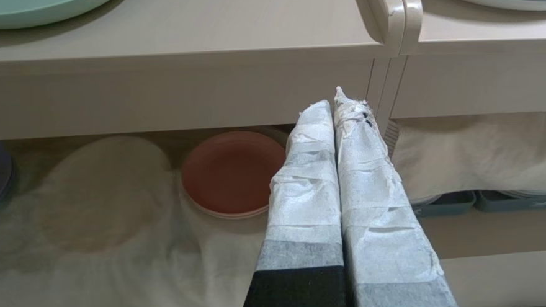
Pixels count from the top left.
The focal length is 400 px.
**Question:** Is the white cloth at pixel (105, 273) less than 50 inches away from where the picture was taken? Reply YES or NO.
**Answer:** YES

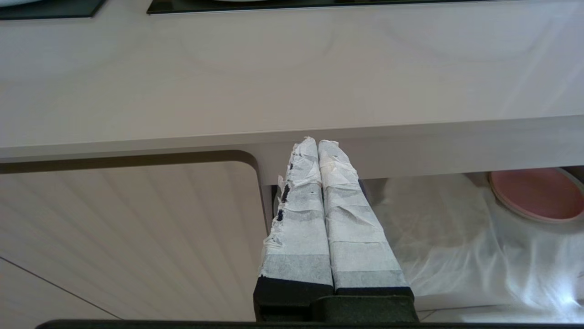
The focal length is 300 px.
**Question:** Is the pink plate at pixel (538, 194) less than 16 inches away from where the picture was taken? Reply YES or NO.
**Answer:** NO

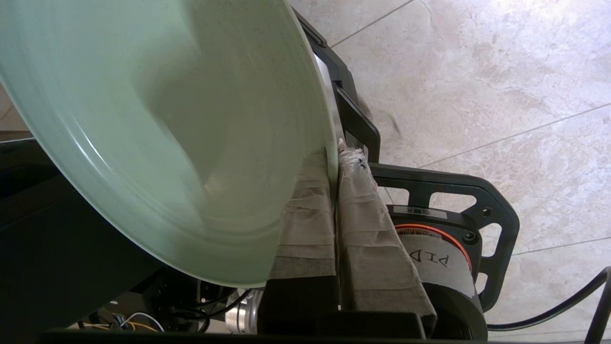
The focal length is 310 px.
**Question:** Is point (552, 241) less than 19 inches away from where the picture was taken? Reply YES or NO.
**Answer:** NO

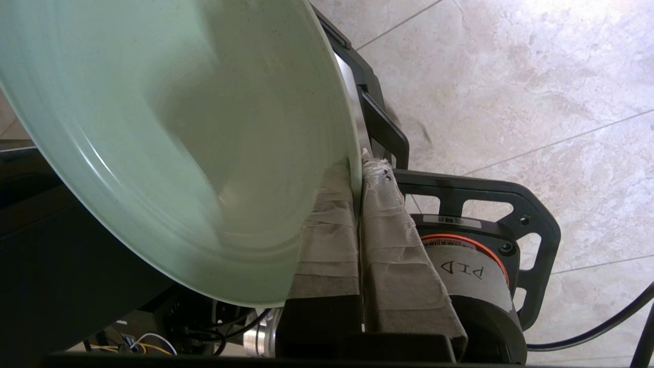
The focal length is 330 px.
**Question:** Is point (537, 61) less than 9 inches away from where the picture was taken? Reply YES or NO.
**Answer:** NO

